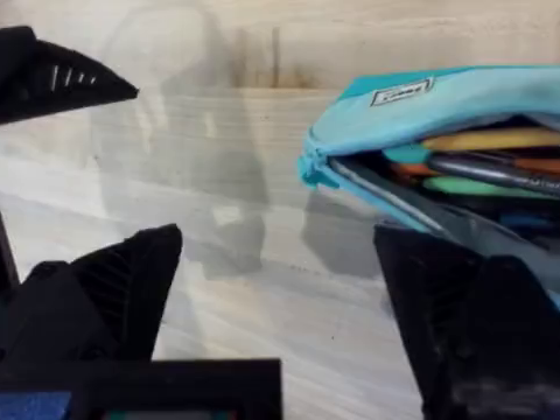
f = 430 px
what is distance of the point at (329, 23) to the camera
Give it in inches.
About 11.9 in.
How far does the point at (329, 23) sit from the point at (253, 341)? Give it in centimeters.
roughly 26.3 cm
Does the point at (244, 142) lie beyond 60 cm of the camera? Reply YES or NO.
NO
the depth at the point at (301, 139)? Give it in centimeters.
32.6 cm, roughly.
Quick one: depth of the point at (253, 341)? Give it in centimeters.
Approximately 37.1 cm.
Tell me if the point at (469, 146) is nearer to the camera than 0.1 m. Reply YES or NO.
NO
